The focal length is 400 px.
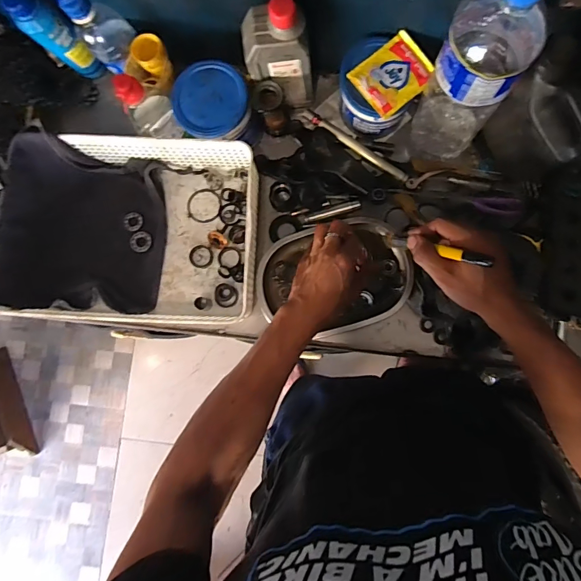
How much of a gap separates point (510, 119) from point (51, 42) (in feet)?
2.010

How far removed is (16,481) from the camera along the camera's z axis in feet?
5.054

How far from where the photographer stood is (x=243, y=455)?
43.6 centimetres

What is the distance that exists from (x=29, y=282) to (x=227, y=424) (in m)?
0.353

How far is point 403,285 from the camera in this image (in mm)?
575

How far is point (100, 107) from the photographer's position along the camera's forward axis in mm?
672

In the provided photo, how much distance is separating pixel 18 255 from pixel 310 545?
0.526m

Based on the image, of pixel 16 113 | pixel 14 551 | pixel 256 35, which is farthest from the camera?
pixel 14 551

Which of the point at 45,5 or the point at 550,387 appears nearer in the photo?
the point at 550,387

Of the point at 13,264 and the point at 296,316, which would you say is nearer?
the point at 296,316

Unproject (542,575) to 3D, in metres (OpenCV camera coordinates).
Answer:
(0.137, 0.153, 0.210)

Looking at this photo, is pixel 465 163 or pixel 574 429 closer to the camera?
pixel 574 429

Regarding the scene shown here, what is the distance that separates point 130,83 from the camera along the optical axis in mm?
492

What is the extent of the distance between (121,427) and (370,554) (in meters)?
1.445

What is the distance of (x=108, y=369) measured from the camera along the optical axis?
1.520 m

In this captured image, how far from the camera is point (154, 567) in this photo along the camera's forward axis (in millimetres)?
310

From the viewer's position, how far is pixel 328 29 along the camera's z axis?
1.698 ft

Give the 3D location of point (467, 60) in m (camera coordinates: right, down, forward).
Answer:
(0.170, -0.219, 0.356)

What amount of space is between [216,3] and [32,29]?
0.246 meters

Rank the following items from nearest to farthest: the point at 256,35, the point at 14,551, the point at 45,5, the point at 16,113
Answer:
the point at 256,35
the point at 45,5
the point at 16,113
the point at 14,551

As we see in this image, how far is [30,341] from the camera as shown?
61.67 inches

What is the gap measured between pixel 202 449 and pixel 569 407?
0.370 m

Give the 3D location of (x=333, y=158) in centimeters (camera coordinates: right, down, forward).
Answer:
(6.7, -19.7, 58.3)
